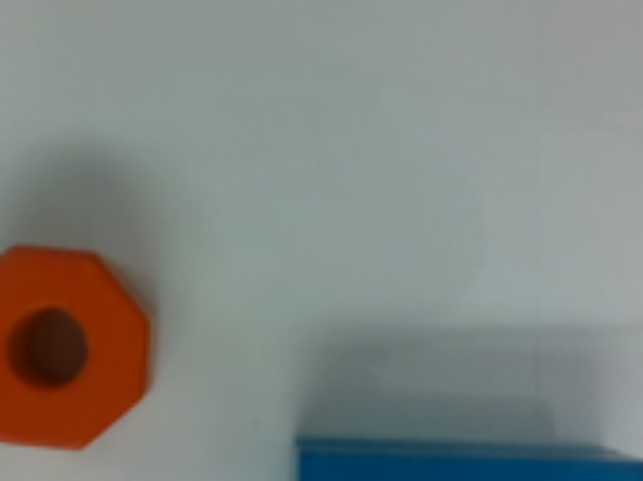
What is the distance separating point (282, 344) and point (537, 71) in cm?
8.2

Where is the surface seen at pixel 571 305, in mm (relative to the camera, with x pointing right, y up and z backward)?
(55, -15, -265)

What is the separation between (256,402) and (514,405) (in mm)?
56

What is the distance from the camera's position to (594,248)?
26.7cm

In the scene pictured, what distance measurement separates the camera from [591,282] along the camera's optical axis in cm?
26.6

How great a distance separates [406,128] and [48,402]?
0.100 metres

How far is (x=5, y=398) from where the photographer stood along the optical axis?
22.6 cm

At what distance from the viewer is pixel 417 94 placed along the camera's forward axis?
0.267 metres

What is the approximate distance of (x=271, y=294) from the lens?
26.1cm

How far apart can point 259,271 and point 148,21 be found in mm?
61

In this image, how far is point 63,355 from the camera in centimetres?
25.5

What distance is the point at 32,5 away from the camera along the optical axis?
0.860ft

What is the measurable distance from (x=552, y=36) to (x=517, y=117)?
0.064 feet

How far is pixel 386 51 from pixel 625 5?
5.3 cm

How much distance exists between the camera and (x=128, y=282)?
0.849 ft

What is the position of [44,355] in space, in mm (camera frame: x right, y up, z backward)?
(-61, -25, -255)

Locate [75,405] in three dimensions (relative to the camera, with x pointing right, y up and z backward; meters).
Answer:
(-0.048, -0.032, -0.227)

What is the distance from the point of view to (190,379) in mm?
258
